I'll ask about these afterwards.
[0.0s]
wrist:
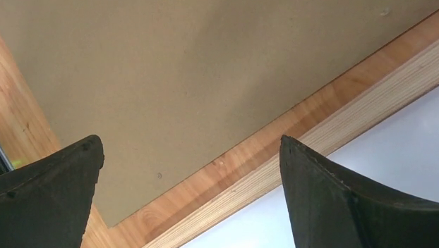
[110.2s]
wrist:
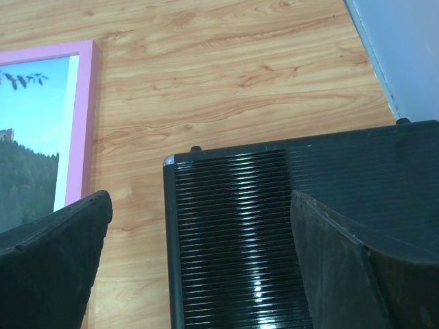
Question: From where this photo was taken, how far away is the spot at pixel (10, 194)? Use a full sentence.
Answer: The spot at pixel (10, 194) is at a depth of 35.8 cm.

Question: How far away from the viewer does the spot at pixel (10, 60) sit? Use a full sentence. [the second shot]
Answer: The spot at pixel (10, 60) lies at roughly 42.8 cm from the camera.

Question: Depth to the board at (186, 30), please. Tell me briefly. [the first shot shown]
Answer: The depth of the board at (186, 30) is 21.7 cm.

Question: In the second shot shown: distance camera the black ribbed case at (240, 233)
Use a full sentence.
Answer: The black ribbed case at (240, 233) appears at a camera distance of 27.9 cm.

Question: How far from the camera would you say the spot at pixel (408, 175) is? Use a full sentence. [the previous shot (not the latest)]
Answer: The spot at pixel (408, 175) has a depth from the camera of 16.8 cm.

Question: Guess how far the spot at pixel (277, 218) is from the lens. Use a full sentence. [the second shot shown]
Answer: The camera's distance to the spot at pixel (277, 218) comes out to 28.2 cm.

